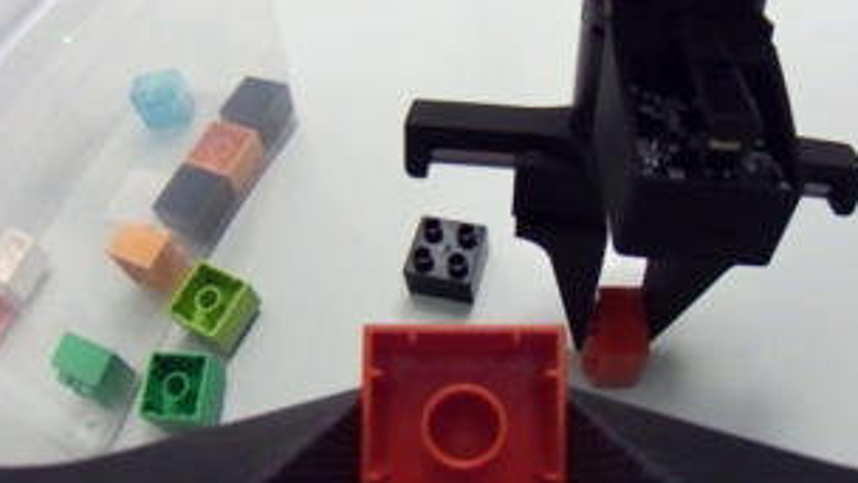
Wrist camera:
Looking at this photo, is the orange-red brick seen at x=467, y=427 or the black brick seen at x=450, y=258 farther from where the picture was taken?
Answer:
black brick
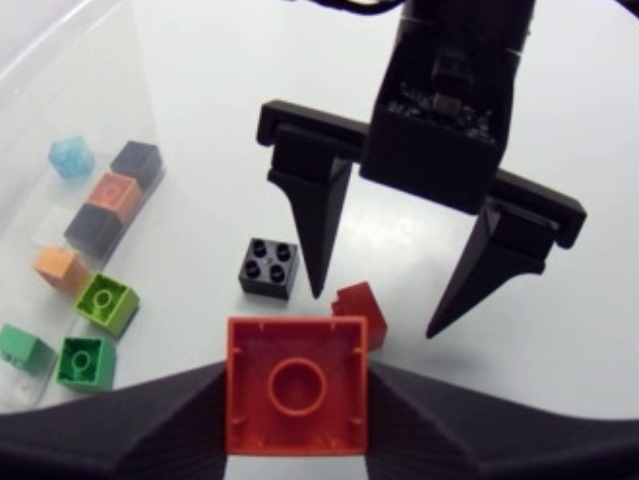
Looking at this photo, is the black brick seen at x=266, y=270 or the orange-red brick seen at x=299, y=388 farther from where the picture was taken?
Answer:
black brick
